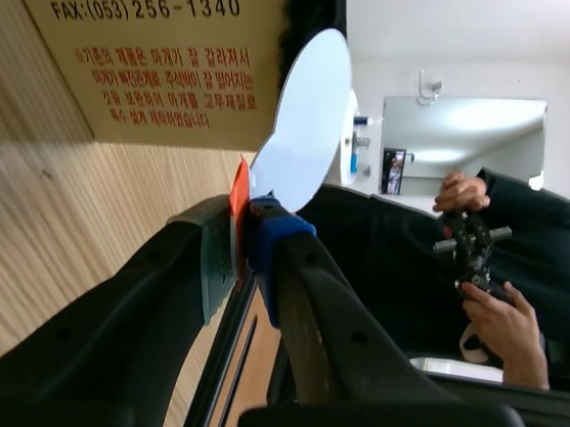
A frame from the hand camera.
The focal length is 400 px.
### please estimate depth for the spot at (352,5)
Report lengths in centimeters. Format: JSON
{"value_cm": 188.9}

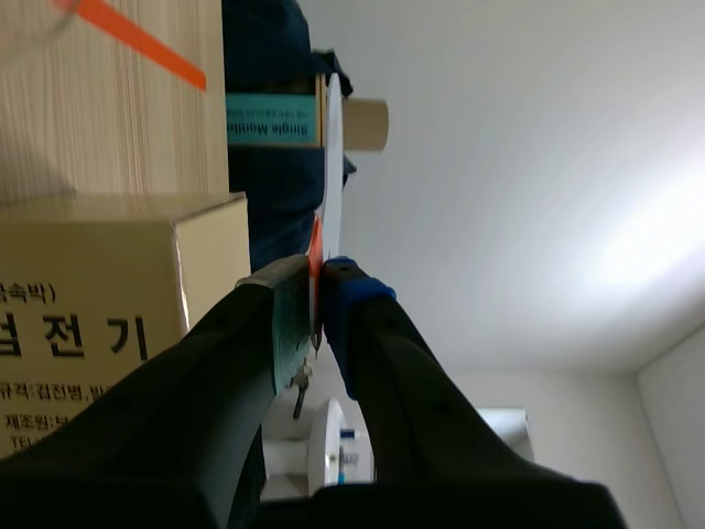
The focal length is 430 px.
### please estimate depth for the spot at (138,169)
Report lengths in centimeters. Format: JSON
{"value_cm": 33.9}

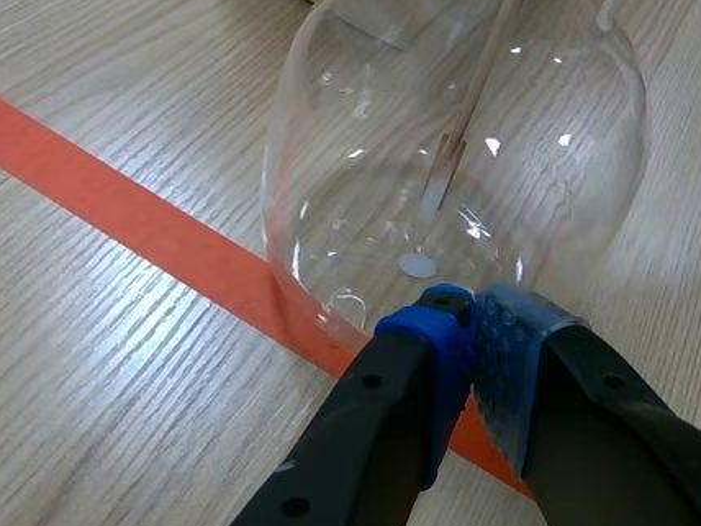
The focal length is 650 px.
### please estimate depth for the spot at (49,264)
Report lengths in centimeters. Format: JSON
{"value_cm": 19.1}

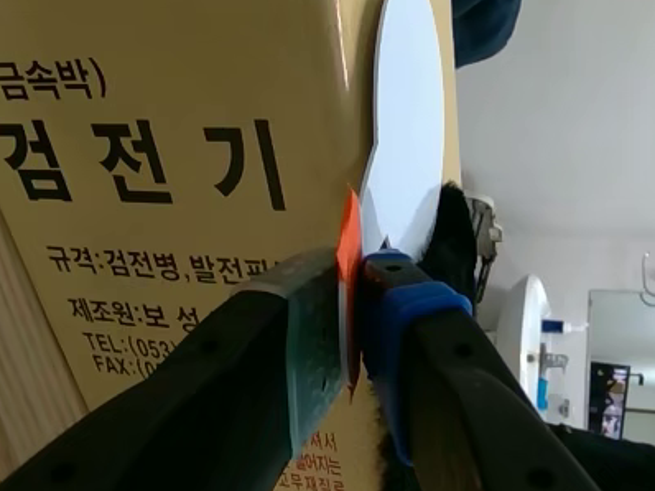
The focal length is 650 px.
### please estimate depth for the spot at (510,318)
Report lengths in centimeters. Format: JSON
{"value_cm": 231.5}

